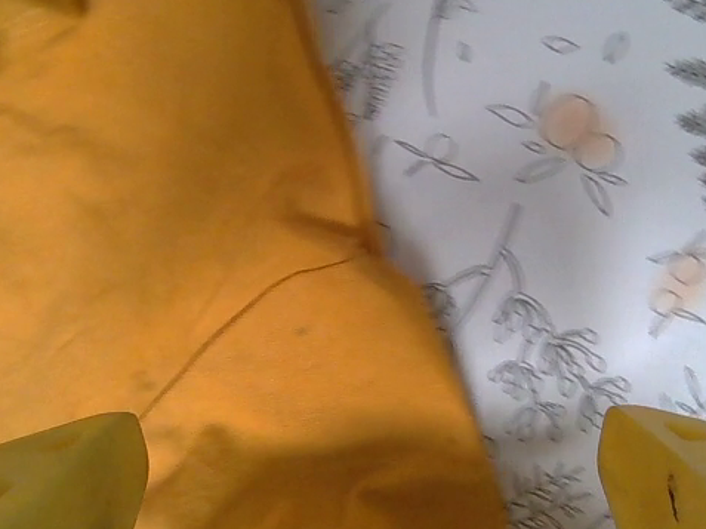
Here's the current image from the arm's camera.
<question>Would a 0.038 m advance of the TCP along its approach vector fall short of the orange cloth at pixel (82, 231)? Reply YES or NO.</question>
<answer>YES</answer>
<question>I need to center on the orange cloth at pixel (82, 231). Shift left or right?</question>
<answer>The orange cloth at pixel (82, 231)? left.</answer>
